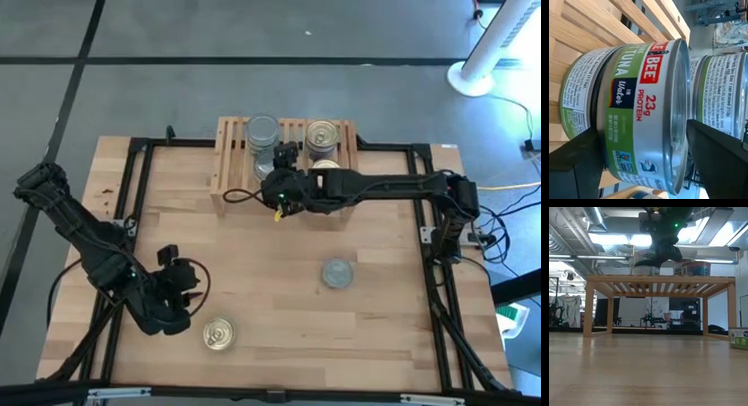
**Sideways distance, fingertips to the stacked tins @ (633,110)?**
The left/right displacement of the stacked tins @ (633,110) relative to the tool tip is 0.8 centimeters left.

